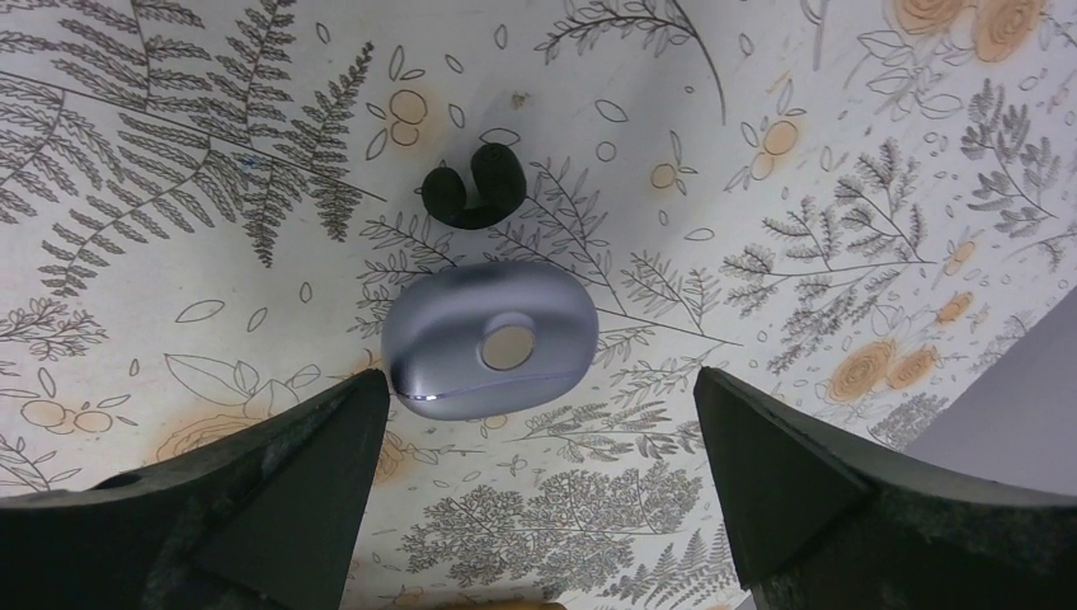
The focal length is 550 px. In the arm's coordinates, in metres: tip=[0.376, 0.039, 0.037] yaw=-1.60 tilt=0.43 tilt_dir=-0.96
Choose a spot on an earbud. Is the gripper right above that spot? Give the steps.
Earbud: pixel (499, 177)
Where the gripper would land: (532, 362)
Offset right in the image ≈ -0.001 m
Offset up in the image ≈ 0.050 m
Image right, in the arm's axes = (cos(yaw), sin(yaw)) = (cos(-1.60), sin(-1.60)) = (-0.029, -1.000)
Image up, in the arm's axes = (-sin(yaw), cos(yaw)) = (1.000, -0.029)
Move = offset right × image right + offset up × image up = -0.001 × (-0.029, -1.000) + 0.050 × (1.000, -0.029) = (0.050, 0.000) m
New position = tip + move = (0.376, 0.039) + (0.050, 0.000) = (0.426, 0.039) m
Distance to move = √(0.050² + 0.000²) = 0.050 m
Lined up (within 0.02 m)? 0.050 ≥ 0.02, so no
